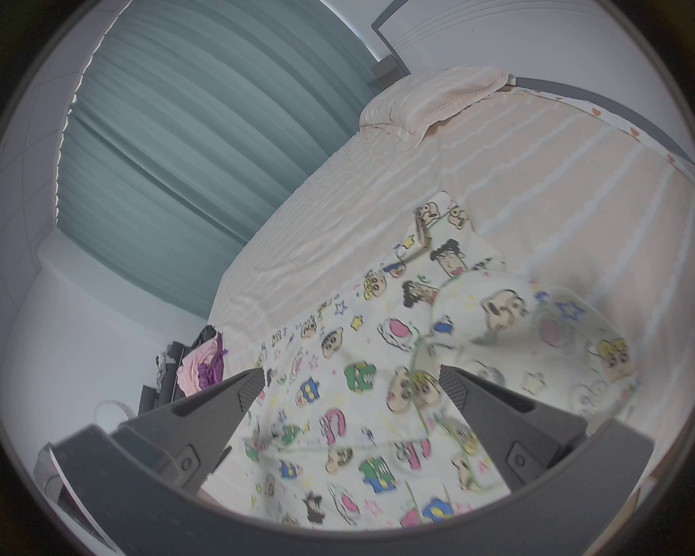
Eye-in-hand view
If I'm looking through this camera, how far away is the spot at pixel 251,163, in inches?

45.4 inches

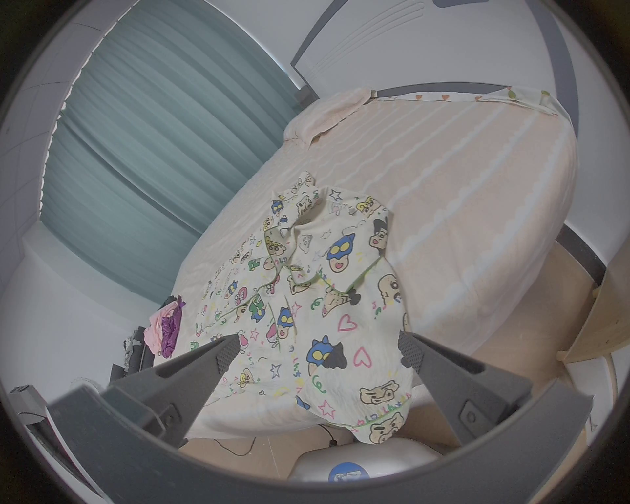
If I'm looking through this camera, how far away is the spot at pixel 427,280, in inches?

6.5 inches

